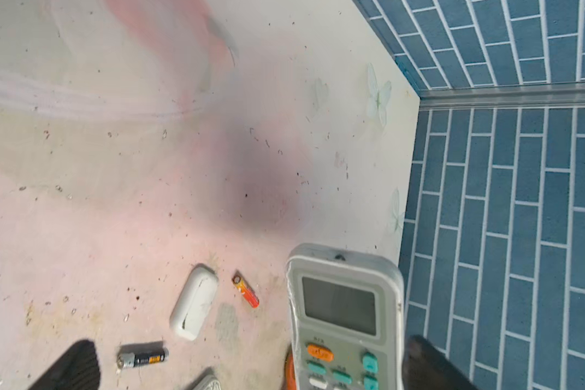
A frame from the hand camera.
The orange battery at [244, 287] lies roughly 289 mm from the fingertips.
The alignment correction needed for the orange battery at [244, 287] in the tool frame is 1 mm right and 201 mm down.
